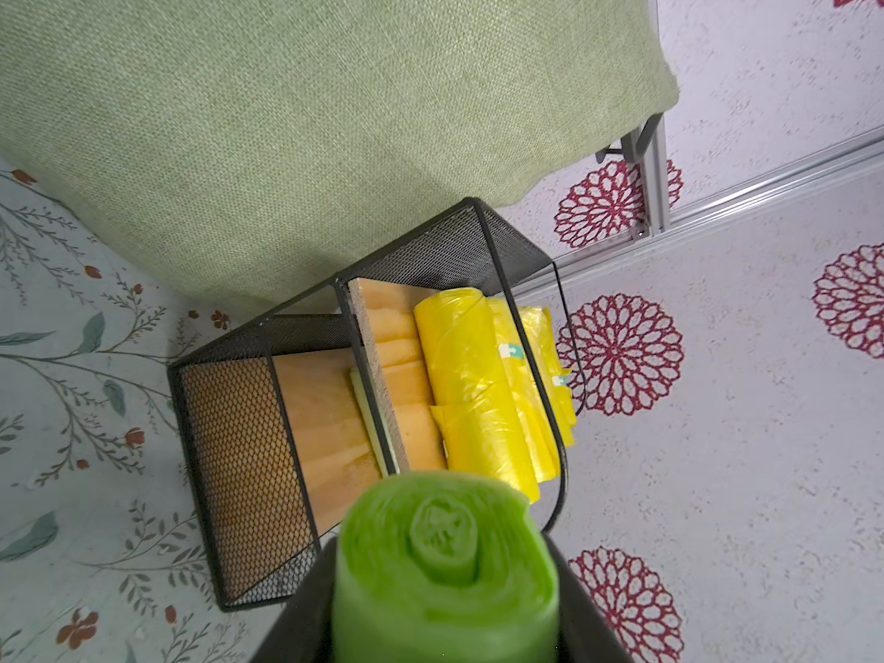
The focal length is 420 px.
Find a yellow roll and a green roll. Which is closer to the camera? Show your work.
Yellow roll: at (475, 413), depth ≈ 25.0 cm
Green roll: at (446, 623), depth ≈ 6.1 cm
Depths: 6.1 < 25.0
Closer to the camera: green roll
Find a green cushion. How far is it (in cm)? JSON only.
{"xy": [255, 107], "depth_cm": 20.2}
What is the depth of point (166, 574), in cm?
25.4
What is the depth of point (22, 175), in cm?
25.0
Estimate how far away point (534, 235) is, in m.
0.743
